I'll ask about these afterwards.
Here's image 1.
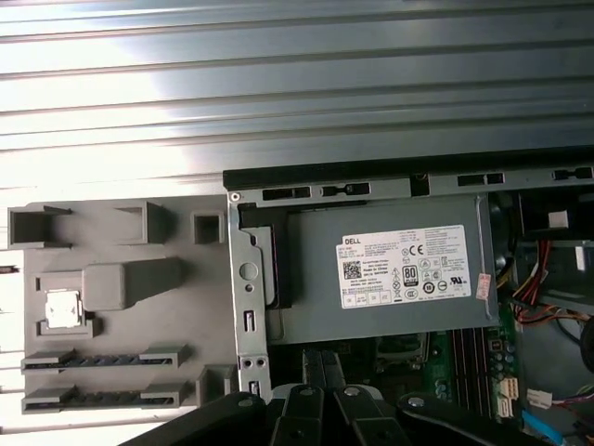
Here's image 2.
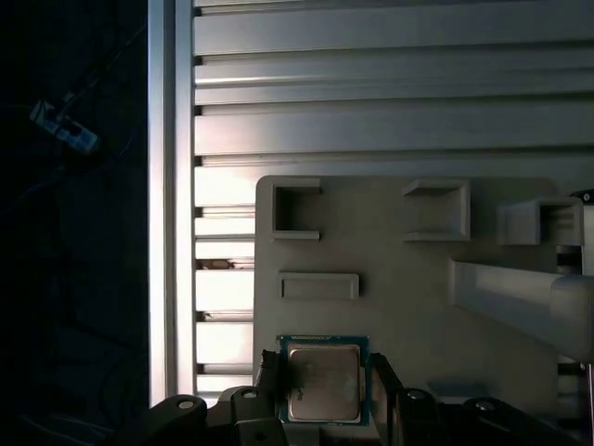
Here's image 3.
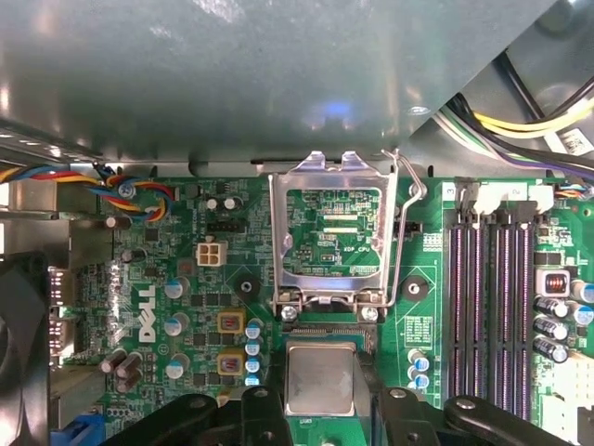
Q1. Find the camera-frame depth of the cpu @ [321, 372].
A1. 0.157 m.

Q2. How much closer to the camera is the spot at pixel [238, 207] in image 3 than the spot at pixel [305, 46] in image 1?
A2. 0.225 m.

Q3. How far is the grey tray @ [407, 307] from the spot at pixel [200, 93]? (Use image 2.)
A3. 0.225 m.

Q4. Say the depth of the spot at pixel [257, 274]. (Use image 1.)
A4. 0.201 m.

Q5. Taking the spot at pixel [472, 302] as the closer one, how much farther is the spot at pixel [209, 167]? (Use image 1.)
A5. 0.161 m.

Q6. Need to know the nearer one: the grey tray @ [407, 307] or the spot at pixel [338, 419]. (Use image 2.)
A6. The spot at pixel [338, 419].

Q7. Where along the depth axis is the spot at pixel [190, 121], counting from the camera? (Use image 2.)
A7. 0.284 m.

